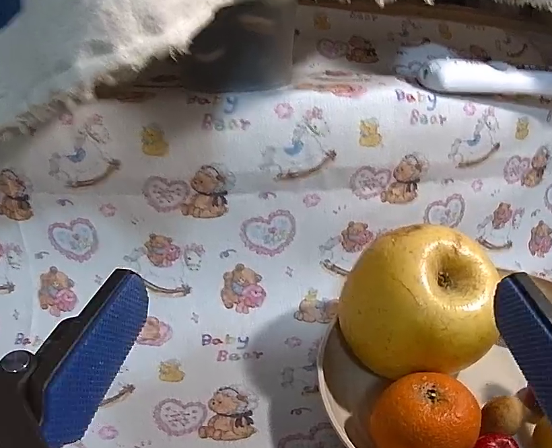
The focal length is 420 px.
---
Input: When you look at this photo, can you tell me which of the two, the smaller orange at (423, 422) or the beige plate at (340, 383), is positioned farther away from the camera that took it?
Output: the beige plate
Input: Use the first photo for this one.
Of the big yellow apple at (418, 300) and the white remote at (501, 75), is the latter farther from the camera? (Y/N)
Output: Y
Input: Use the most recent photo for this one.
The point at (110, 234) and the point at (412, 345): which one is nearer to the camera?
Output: the point at (412, 345)
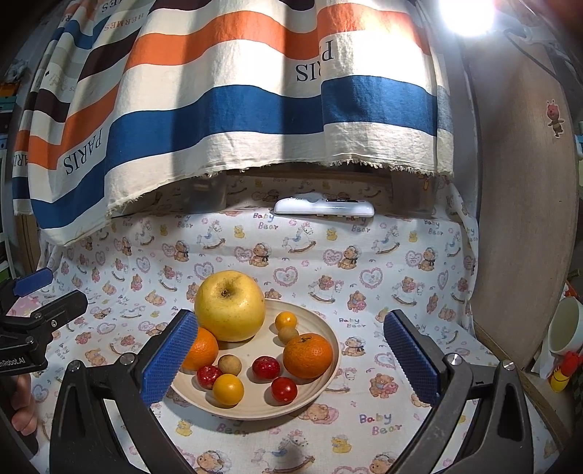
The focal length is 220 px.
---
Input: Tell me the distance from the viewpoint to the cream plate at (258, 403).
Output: 16.6 cm
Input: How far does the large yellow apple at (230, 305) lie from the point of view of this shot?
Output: 22.4 cm
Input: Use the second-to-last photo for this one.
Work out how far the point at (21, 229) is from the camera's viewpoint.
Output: 24.4 cm
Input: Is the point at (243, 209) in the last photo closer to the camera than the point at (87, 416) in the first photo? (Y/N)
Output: N
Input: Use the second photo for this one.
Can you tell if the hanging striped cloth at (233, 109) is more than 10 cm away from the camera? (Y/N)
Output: Y
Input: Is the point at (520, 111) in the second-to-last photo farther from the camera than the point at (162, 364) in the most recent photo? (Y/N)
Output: Y
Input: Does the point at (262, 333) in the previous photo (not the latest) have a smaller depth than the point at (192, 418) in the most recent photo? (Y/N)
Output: N
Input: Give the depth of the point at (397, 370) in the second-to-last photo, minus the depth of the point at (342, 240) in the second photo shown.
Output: -12.5 cm
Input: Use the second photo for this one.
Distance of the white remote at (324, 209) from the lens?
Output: 29.8 cm
